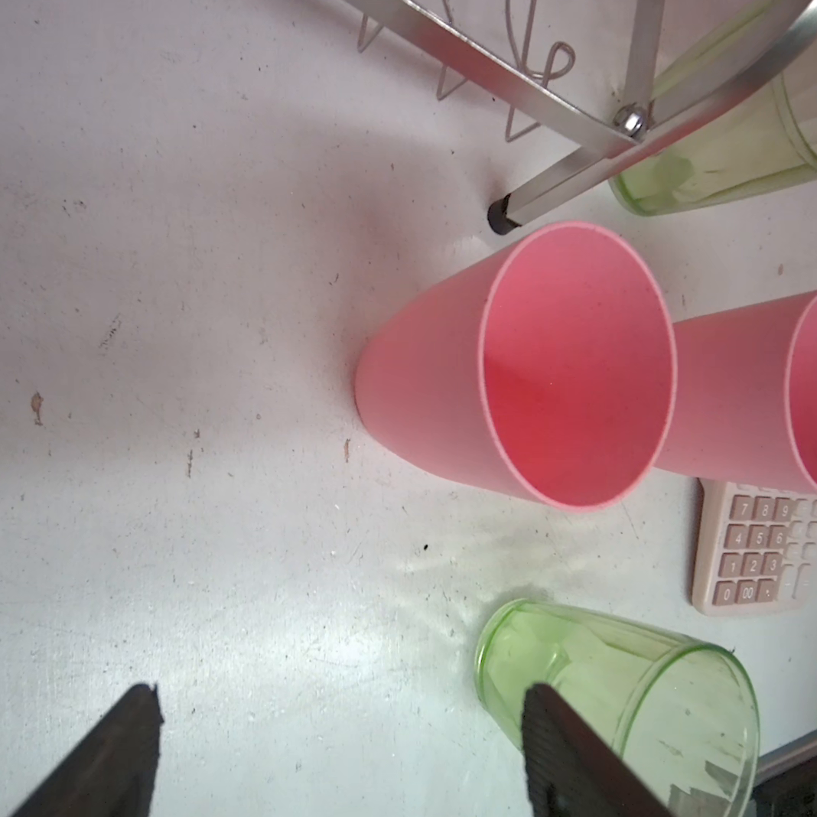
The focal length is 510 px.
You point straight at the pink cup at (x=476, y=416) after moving 0.039 meters to the right and 0.027 meters up.
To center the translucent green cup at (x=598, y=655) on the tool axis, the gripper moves 0.104 meters to the right and 0.079 meters down.
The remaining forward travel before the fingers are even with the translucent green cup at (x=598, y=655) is 0.081 meters.
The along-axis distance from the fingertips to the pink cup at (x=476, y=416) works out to 0.065 meters.
